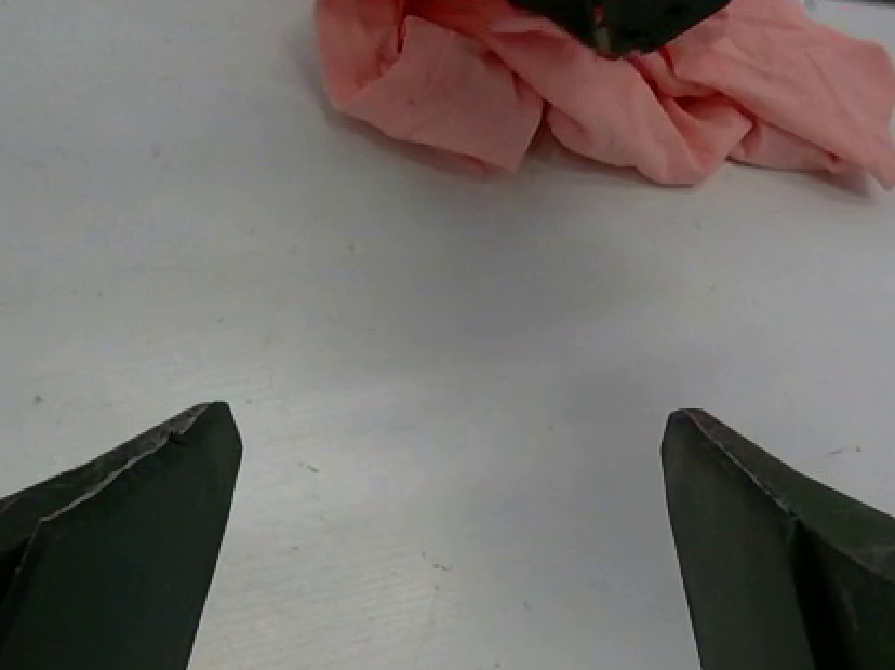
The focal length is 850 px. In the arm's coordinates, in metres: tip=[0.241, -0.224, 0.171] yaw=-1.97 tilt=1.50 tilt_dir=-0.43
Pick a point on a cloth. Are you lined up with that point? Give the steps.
Cloth: pixel (429, 52)
Going straight down, the gripper lands at: (292, 644)
Error right in the image ≈ 0.021 m
Error up in the image ≈ 0.248 m
Image right, in the arm's axes = (cos(yaw), sin(yaw)) = (cos(-1.97), sin(-1.97)) = (-0.389, -0.921)
Image up, in the arm's axes = (-sin(yaw), cos(yaw)) = (0.921, -0.389)
Move = error right × image right + error up × image up = 0.021 × (-0.389, -0.921) + 0.248 × (0.921, -0.389) = (0.220, -0.116) m
New position = tip + move = (0.241, -0.224) + (0.220, -0.116) = (0.461, -0.340) m
Length of the move = √(0.220² + (-0.116)²) = 0.249 m
Lined up (within 0.02 m)? 0.249 ≥ 0.02, so no
